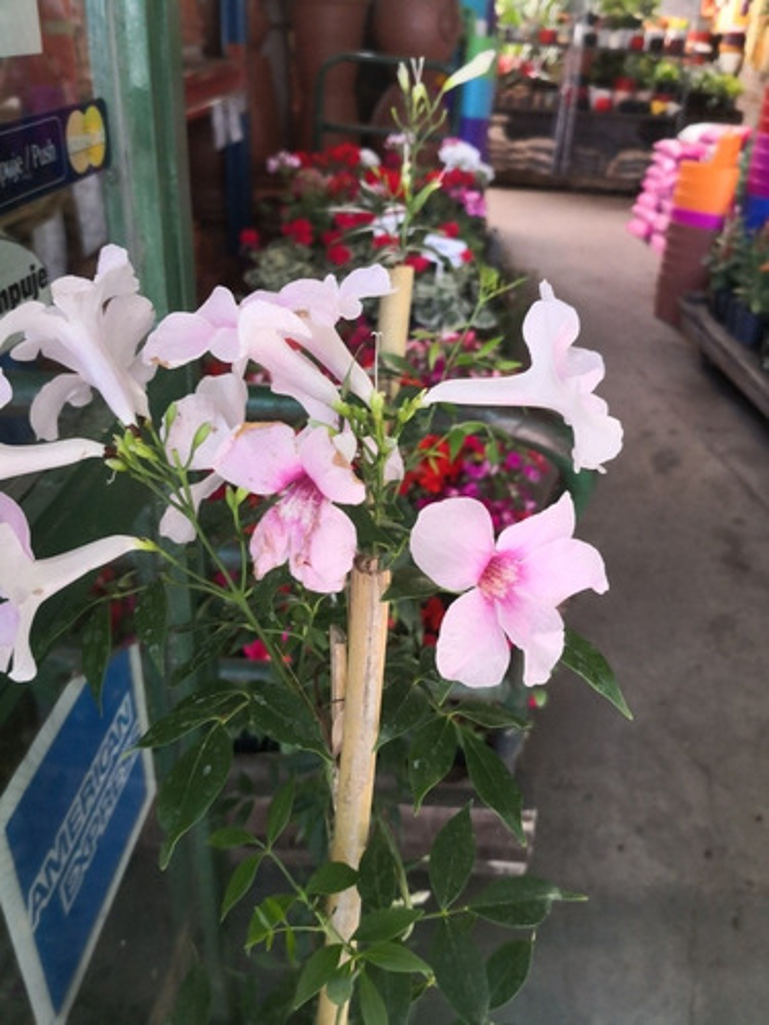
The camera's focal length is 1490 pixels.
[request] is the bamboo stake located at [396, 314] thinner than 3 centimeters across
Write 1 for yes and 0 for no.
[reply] 1
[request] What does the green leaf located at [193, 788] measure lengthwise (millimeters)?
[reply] About 58 millimeters.
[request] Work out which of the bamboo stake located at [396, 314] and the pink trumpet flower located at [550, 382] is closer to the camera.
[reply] The pink trumpet flower.
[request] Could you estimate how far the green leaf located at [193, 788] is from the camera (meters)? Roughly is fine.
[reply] About 0.56 meters.
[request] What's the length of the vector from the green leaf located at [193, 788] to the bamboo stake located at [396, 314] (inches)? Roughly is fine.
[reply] About 9 inches.
